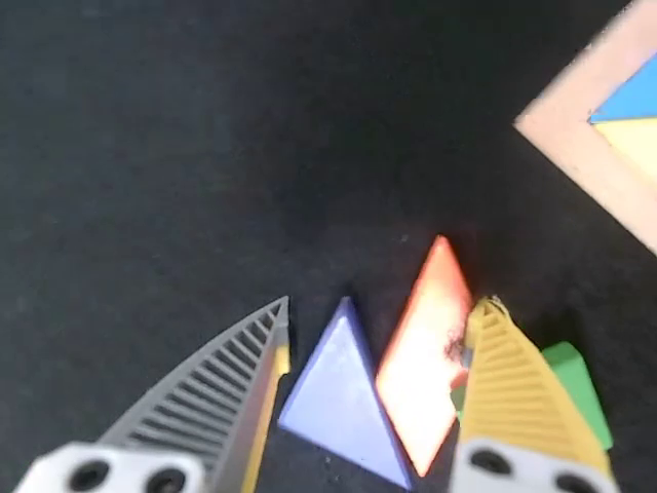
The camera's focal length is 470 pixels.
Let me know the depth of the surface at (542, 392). ~91 millimetres
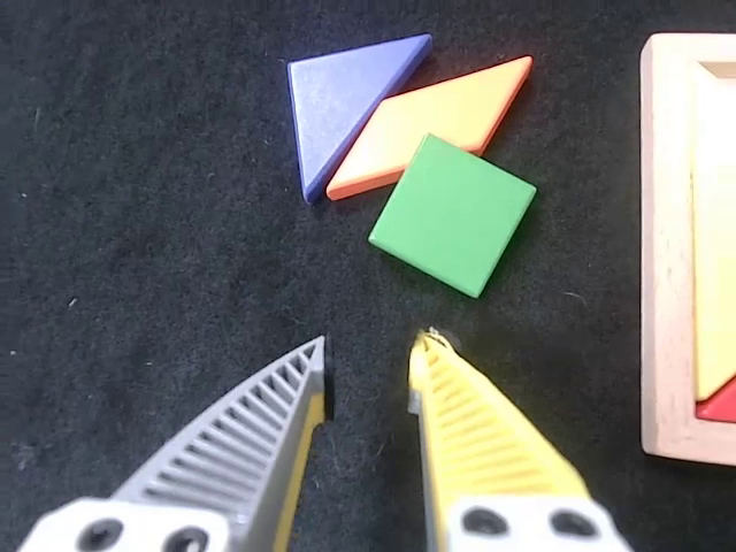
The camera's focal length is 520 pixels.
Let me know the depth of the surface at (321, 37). ~177 millimetres
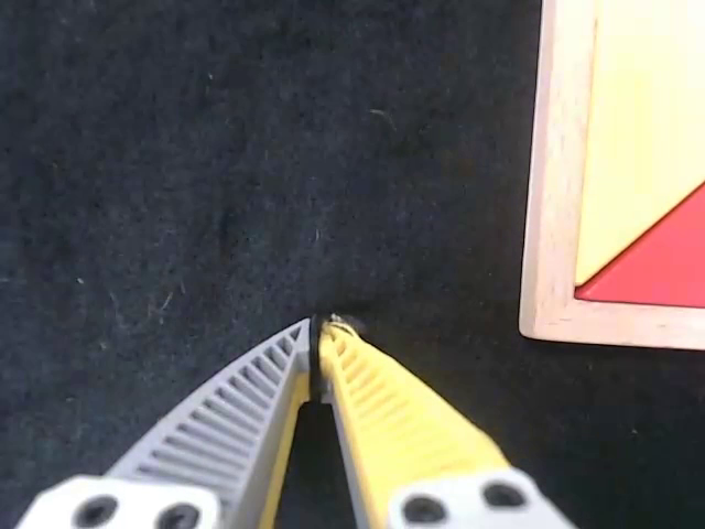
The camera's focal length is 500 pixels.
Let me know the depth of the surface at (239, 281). ~145 millimetres
